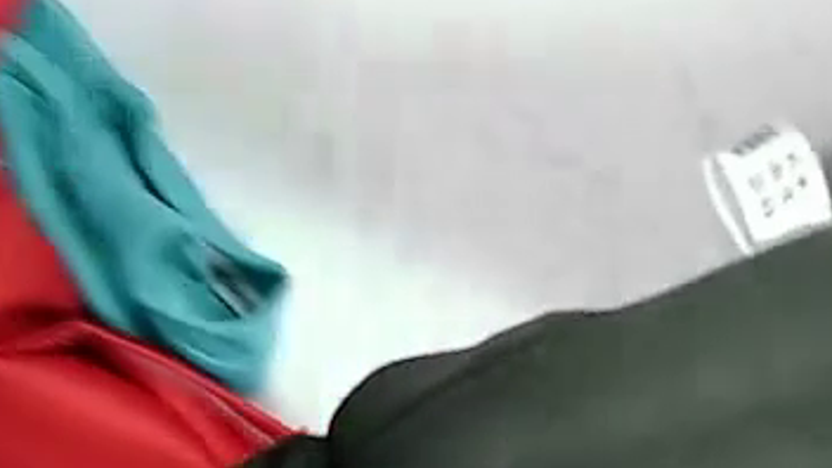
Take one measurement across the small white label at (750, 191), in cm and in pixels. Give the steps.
Physical span ≈ 2.5 cm
Edges: (713, 205), (820, 167)
Span in the image = √((820 - 713)² + (205 - 167)²) = 114 px
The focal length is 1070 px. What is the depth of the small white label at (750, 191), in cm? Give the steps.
Distance from the camera = focal length × physical span / span in the image = 1070 × 2.5 / 114 = 23.5 cm
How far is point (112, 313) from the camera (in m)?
0.23
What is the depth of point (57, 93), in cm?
22.3
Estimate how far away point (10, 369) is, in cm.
22.4
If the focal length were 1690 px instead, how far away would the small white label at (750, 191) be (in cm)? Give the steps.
Distance from the camera = focal length × physical span / span in the image = 1690 × 2.5 / 114 = 37.1 cm
